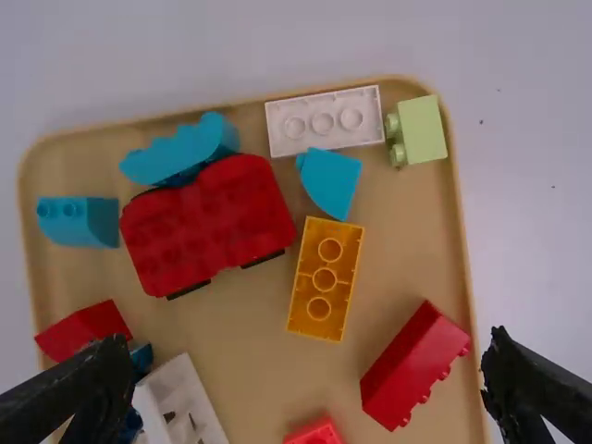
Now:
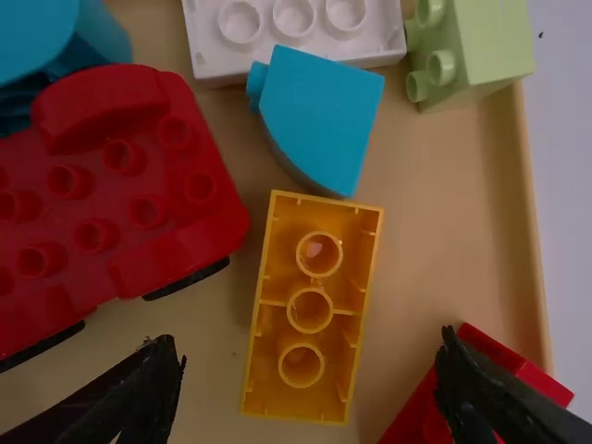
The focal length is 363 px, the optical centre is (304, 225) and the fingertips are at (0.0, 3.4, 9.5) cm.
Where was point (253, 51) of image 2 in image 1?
[301, 142]
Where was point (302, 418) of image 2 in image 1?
[318, 336]
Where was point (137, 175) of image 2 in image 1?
[241, 208]
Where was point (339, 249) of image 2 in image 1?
[340, 247]
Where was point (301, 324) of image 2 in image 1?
[320, 287]
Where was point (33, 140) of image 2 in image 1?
[196, 189]
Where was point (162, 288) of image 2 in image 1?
[250, 262]
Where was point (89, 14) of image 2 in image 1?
[226, 133]
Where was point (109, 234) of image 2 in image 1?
[226, 235]
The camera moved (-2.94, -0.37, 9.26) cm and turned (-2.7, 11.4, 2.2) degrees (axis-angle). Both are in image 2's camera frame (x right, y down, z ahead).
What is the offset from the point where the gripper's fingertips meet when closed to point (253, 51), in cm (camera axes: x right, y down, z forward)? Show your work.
Same point in image 1: (301, 142)
Lens distortion: small
Without the rotation = (301, 142) rotated by (2.7, -11.4, -2.2) degrees = (224, 123)
Parallax in y = 123 - 51 = 72 px
Pixels from centre = 123 - 225 = -102 px
Depth = (focal length * move down - pixels from centre * move ahead) / parallax = (363 * (-0.37) - (-102) * 9.26) / 72 = (-134.31 - (-944.52)) / 72 = 810.21 / 72 = 11.3 cm
Right of the camera = (x - centre x) * depth / focal length = (253 - 304) * 11.3 / 363 = -1.6 cm
Down from the camera = (y - centre y) * depth / focal length = (51 - 225) * 11.3 / 363 = -5.4 cm
From the fingertips = (right, down, depth) - fingertips = (-1.6, -5.4, 11.3) - (0.0, 3.4, 9.5) = (-1.6, -8.8, 1.8) cm
Would the fingertips close on that exact spot? no
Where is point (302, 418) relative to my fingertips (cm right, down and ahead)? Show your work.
Same point in image 1: (318, 336)
Lens distortion: small
Without the rotation = (318, 336) rotated by (2.7, -11.4, -2.2) degrees = (250, 319)
Parallax in y = 319 - 418 = -99 px
Pixels from centre = 319 - 225 = 94 px
Depth = (focal length * move down - pixels from centre * move ahead) / parallax = (363 * (-0.37) - 94 * 9.26) / (-99) = (-134.31 - 870.44) / (-99) = -1004.75 / (-99) = 10.1 cm
Right of the camera = (x - centre x) * depth / focal length = (302 - 304) * 10.1 / 363 = -0.1 cm
Down from the camera = (y - centre y) * depth / focal length = (418 - 225) * 10.1 / 363 = 5.4 cm
From the fingertips = (right, down, depth) - fingertips = (-0.1, 5.4, 10.1) - (0.0, 3.4, 9.5) = (-0.1, 2.0, 0.6) cm
Would the fingertips close on that exact spot? no
